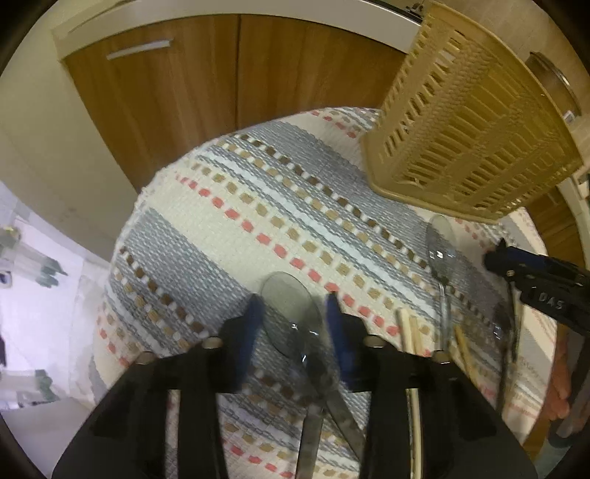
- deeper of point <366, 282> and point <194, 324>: Point <366, 282>
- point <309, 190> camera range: 15.8 cm
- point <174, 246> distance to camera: 13.0 cm
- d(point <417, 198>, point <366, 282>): 8.5 cm
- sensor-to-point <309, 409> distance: 11.0 cm
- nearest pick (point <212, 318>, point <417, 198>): Point <212, 318>
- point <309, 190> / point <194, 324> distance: 11.7 cm
